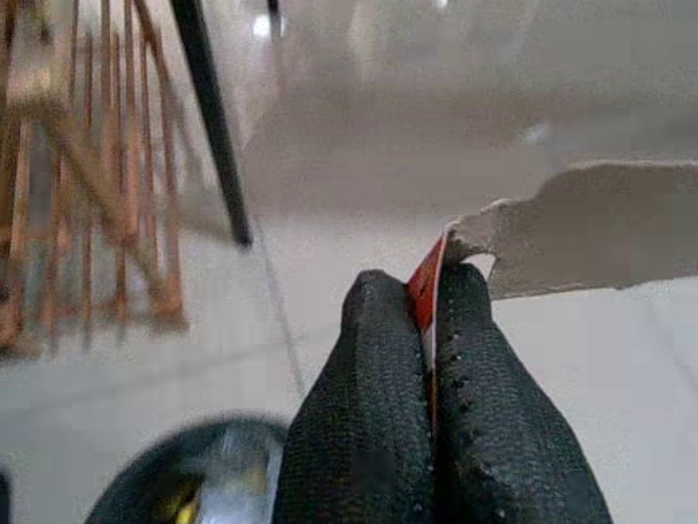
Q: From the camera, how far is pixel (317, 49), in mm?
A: Close to 1081 mm.
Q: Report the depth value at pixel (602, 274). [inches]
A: Approximately 4.2 in.
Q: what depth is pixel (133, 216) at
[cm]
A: Roughly 58.0 cm.
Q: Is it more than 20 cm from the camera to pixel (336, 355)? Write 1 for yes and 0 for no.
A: 0
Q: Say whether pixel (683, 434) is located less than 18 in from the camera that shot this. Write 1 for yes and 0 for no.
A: 0
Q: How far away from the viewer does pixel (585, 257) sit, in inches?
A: Depth: 4.1 in.
